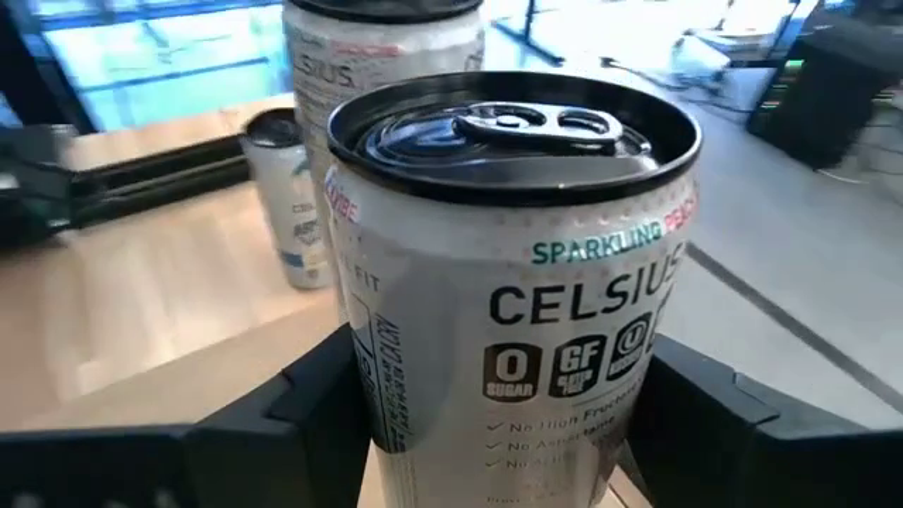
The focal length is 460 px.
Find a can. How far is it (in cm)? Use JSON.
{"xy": [271, 138], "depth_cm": 32.9}
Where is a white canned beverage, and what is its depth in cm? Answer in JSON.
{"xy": [512, 189], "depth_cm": 5.2}
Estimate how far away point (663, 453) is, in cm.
7.7
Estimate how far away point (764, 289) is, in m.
1.693
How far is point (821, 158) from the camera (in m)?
2.273
